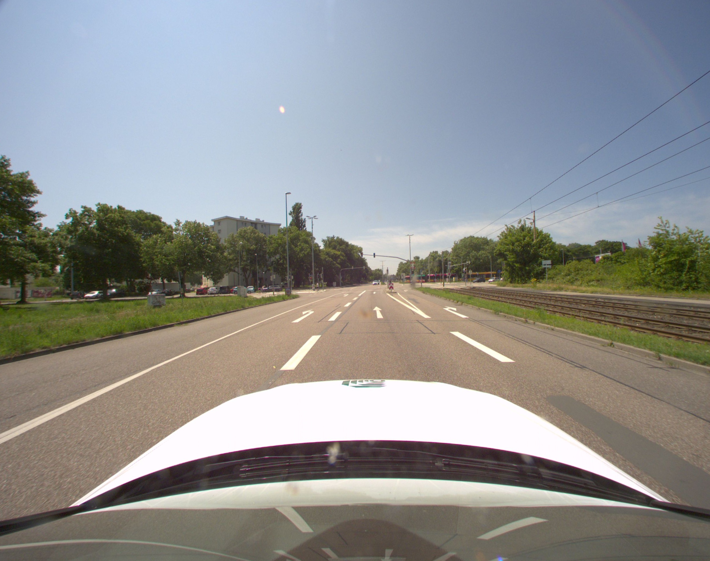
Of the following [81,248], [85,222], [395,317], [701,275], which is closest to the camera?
[395,317]

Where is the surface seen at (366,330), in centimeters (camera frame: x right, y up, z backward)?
(22, -158, -824)

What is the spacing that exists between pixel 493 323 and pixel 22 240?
5996cm

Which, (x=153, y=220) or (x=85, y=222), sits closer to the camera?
(x=85, y=222)

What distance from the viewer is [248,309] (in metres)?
18.0

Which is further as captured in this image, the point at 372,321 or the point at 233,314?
the point at 233,314

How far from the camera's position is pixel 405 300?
20.7 meters

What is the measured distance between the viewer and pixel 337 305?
57.0 ft

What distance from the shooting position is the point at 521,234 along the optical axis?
42.2 m

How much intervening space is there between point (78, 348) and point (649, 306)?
23126mm

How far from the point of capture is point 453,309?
542 inches

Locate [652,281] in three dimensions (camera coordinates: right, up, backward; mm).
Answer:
(23157, -173, -21070)

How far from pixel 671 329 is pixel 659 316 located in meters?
2.98

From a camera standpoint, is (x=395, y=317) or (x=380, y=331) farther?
(x=395, y=317)

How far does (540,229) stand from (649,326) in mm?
38382

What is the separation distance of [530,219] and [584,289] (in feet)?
54.1

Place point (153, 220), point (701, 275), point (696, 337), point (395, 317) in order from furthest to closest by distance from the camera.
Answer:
point (153, 220) > point (701, 275) > point (395, 317) > point (696, 337)

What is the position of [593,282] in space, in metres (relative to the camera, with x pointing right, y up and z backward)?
(23.18, -0.38, -26.32)

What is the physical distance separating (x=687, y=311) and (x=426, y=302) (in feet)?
38.3

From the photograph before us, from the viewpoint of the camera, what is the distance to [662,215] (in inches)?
789

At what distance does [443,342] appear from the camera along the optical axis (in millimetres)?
6502

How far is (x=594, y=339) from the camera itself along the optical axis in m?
6.51

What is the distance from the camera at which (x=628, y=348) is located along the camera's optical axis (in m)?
5.61
